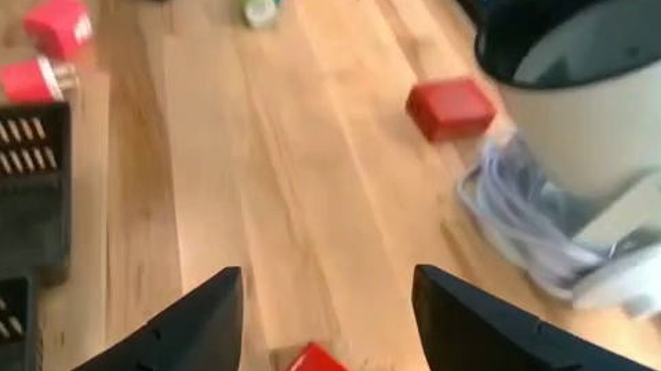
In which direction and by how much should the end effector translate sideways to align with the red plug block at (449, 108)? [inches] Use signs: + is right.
4.3
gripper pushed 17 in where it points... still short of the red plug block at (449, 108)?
No.
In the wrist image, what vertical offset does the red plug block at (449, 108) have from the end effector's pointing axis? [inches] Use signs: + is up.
0.2
